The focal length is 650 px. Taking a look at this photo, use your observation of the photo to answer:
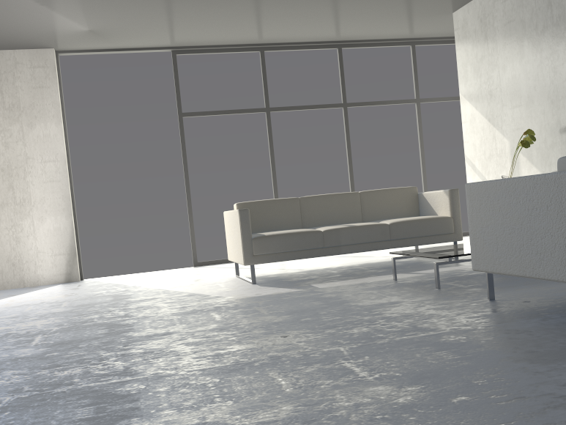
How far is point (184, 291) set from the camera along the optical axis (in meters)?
5.01

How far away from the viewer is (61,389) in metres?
2.24

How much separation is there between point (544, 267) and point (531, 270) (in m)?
0.09

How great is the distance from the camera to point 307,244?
512cm

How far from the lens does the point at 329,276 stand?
506 cm

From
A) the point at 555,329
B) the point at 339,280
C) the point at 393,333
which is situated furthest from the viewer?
the point at 339,280

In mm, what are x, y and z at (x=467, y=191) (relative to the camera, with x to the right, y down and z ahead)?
(914, -102, 3225)

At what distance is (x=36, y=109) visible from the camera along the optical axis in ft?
22.7

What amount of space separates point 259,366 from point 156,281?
398 centimetres

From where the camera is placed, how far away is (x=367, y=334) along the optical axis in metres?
2.69

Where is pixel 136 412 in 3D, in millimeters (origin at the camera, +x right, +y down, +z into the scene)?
(-430, 586, 1883)

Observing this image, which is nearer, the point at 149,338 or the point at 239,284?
the point at 149,338

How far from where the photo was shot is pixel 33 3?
5.58 meters

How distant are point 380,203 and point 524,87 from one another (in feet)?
5.60

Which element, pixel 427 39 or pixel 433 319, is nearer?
pixel 433 319

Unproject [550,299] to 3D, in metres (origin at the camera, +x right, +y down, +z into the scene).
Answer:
(1.29, 0.42, 3.10)

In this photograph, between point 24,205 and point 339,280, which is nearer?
point 339,280

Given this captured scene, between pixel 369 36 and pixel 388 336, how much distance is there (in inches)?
229

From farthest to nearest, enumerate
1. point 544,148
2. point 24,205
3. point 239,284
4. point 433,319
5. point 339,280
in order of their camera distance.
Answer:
point 24,205, point 544,148, point 239,284, point 339,280, point 433,319

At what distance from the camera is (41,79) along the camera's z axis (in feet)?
22.8

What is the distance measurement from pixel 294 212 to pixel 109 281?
2.22 metres

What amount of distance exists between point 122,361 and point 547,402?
165 cm

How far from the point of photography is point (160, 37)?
22.8 feet
